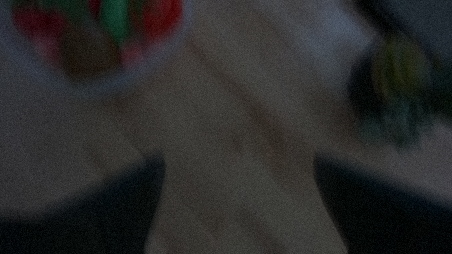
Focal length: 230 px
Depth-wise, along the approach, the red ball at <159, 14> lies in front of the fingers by 16 centimeters.
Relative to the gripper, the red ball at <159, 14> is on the left.
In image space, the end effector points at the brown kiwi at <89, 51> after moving up.
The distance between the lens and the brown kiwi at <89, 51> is 21 centimeters.
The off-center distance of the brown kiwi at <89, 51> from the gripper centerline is 14 centimeters left.
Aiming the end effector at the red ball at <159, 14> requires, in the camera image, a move up.
